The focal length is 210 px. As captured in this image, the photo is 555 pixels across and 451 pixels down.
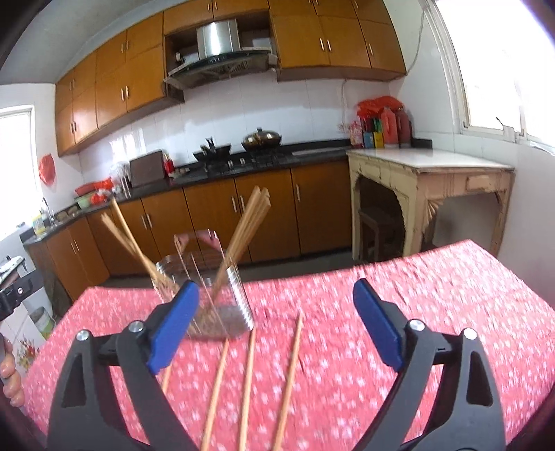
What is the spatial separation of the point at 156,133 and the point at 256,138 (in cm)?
110.7

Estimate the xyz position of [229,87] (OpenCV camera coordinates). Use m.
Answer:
(-0.425, -1.256, 1.604)

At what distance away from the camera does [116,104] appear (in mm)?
1233

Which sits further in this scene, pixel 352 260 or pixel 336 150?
pixel 336 150

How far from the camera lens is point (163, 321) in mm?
74

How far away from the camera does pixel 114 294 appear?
1.483ft

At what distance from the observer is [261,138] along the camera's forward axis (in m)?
1.455

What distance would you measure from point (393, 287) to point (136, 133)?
7.820 feet

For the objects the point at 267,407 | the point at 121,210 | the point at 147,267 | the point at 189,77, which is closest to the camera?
the point at 267,407

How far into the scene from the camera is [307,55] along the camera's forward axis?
1.208 m

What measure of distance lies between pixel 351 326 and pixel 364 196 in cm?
120.8

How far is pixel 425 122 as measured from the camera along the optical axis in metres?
1.288

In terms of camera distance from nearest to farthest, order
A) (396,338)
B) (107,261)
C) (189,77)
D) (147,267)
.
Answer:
1. (396,338)
2. (147,267)
3. (189,77)
4. (107,261)

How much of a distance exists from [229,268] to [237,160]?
4.840ft

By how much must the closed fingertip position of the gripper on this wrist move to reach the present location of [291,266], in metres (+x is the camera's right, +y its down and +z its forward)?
(0.113, 0.266, 1.461)

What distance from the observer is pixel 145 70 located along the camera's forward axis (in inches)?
45.50

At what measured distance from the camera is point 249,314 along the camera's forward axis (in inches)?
13.23

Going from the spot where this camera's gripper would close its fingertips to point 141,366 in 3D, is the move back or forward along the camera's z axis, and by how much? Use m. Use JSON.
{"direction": "back", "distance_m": 0.081}

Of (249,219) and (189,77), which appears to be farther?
(189,77)

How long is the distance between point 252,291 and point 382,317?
1.272ft

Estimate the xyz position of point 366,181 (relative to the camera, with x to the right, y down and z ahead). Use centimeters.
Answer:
(59.6, -29.5, 131.1)

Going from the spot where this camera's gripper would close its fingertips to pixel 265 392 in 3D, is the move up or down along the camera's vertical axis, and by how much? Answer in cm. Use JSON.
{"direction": "down", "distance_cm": 18.9}

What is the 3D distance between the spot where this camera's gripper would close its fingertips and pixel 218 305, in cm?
21.6

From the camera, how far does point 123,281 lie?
160.9 centimetres

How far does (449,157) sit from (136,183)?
99.02 inches

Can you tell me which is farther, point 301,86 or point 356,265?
point 301,86

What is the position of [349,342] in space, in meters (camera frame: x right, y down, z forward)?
(0.114, 0.182, 0.285)
